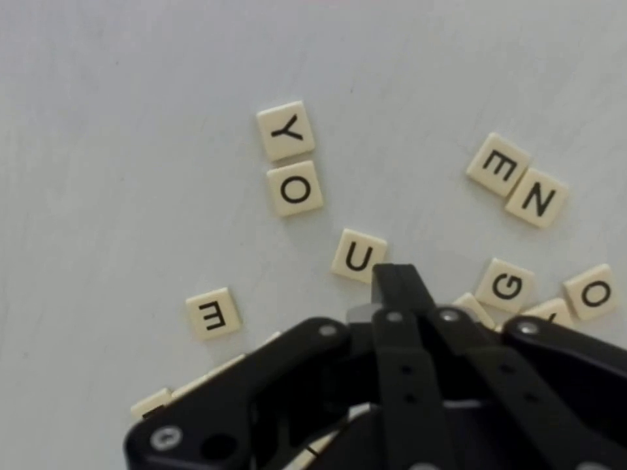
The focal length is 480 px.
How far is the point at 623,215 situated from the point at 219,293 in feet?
0.54

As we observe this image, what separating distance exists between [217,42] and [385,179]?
3.19 inches

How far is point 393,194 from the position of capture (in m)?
0.19

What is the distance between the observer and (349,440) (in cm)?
8.8

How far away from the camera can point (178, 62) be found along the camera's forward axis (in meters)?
0.18

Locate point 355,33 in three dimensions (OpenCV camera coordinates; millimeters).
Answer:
(15, -74, 176)

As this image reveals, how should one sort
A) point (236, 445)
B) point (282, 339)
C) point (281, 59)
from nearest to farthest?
point (236, 445)
point (282, 339)
point (281, 59)

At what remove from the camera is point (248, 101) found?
0.595ft

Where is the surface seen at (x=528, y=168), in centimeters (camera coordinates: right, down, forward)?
(8.2, -2.6, 18.4)

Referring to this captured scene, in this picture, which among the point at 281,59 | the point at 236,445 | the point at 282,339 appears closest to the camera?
the point at 236,445

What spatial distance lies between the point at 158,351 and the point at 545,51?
193 mm

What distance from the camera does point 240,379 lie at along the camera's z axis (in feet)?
0.33

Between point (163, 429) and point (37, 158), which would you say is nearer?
point (163, 429)

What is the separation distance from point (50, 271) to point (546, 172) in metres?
0.20

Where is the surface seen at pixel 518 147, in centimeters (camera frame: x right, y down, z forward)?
(7.9, -3.4, 18.5)

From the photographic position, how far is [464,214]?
19.1 centimetres

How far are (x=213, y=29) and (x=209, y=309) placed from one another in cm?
10.8

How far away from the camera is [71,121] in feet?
0.60

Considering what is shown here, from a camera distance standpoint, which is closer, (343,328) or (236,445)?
(236,445)

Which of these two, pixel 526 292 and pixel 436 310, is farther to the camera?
pixel 526 292

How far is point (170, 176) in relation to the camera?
0.19 meters

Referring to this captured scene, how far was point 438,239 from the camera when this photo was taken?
0.19 m

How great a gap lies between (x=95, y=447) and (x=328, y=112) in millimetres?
178
